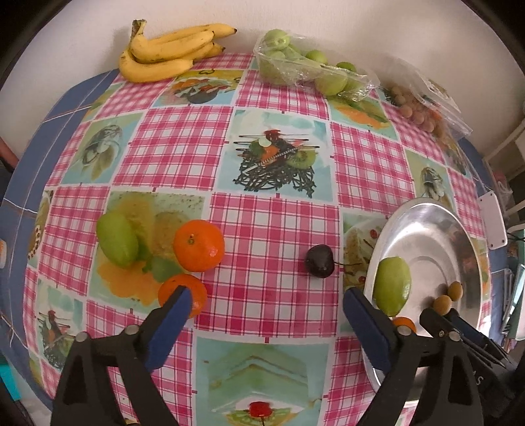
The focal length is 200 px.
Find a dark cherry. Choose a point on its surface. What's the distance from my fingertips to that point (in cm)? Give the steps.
Where the fingertips would meet: pixel (265, 283), depth: about 13.1 cm
Dark cherry: pixel (320, 261), depth: about 15.2 cm
Forward = object depth - fingertip depth = 15.2 - 13.1 = 2.1 cm
Right of the fingertips: about 4.3 cm
Down from the fingertips: about -1.0 cm
Total distance = sqrt(forward^2 + right^2 + down^2) = sqrt(2.1^2 + 4.3^2 + (-1.0)^2) = 4.9 cm
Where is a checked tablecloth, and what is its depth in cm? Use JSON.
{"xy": [177, 154], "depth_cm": 19.0}
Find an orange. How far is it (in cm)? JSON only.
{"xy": [199, 297], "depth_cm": 13.0}
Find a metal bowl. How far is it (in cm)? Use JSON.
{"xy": [427, 216], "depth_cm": 18.0}
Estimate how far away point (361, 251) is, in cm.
17.9
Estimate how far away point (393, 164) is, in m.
0.219
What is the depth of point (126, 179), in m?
0.176
